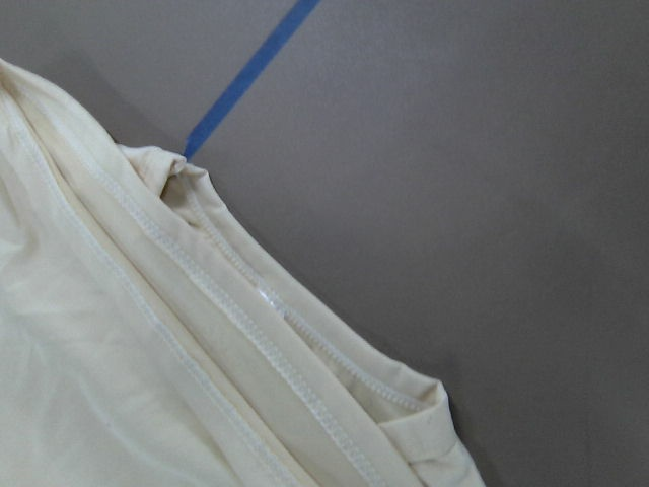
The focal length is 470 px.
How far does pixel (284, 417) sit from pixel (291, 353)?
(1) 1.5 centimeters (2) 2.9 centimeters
2
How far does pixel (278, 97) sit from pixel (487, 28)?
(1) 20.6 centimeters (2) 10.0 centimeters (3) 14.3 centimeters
2
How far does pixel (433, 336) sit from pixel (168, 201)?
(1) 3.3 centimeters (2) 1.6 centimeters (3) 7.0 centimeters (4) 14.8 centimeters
4
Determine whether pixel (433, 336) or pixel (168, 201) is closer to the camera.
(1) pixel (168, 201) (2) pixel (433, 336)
2
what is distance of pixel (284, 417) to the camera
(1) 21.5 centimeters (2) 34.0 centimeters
1
